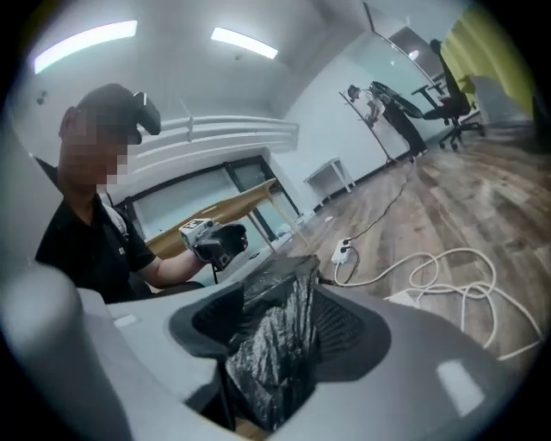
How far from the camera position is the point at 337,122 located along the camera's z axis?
7.343 ft

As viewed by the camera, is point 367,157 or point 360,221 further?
point 367,157

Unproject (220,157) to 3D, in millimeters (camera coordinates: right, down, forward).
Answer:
(-992, -1138, 2071)

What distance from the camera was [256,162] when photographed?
2.842m

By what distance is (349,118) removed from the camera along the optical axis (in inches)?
80.34

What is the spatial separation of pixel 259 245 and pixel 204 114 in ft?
9.447

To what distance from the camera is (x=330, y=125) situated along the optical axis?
2.377 metres

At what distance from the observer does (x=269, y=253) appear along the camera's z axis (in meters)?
1.885

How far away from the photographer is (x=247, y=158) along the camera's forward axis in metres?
2.660

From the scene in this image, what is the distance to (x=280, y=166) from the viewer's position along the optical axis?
2692 mm

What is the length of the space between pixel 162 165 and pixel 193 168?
0.520 metres

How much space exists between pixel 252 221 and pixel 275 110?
340.1 centimetres

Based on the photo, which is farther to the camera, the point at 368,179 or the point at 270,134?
the point at 270,134

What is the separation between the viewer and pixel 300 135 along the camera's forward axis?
2979 mm

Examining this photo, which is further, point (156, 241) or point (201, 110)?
point (201, 110)

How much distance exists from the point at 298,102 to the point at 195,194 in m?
3.193

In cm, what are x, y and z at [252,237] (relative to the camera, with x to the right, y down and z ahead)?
(-40.1, 27.5, 214.8)
